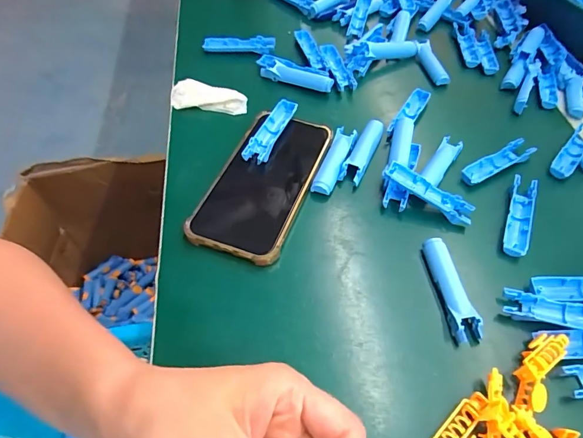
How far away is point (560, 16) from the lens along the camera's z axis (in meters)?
0.453

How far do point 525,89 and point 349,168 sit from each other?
0.227m

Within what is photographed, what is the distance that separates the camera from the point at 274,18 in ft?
1.829

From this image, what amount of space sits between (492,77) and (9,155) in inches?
84.83

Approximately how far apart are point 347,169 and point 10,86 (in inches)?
86.38

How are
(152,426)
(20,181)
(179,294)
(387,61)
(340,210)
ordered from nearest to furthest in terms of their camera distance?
1. (152,426)
2. (179,294)
3. (340,210)
4. (387,61)
5. (20,181)

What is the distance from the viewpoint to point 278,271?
30.9 cm

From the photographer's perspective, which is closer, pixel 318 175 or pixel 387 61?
pixel 318 175

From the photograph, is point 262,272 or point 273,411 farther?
point 262,272

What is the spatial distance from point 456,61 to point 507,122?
10.3 cm

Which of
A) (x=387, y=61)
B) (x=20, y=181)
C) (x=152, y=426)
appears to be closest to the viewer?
(x=152, y=426)

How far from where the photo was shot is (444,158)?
35.2 cm

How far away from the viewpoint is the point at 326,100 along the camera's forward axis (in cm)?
42.2

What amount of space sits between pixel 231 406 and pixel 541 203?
300 millimetres

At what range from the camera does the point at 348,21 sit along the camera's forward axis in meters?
0.494

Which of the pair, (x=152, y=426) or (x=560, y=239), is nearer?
(x=152, y=426)

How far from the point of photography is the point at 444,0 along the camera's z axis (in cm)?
51.4

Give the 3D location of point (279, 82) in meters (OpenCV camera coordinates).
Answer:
(-0.012, -0.146, 0.429)

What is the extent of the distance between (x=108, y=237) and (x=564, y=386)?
875mm

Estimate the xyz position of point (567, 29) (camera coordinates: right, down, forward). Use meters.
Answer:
(0.346, -0.238, 0.467)

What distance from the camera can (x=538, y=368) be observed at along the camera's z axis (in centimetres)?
23.5

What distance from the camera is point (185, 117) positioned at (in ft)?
1.336

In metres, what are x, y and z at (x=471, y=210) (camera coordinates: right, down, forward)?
(0.148, -0.007, 0.318)
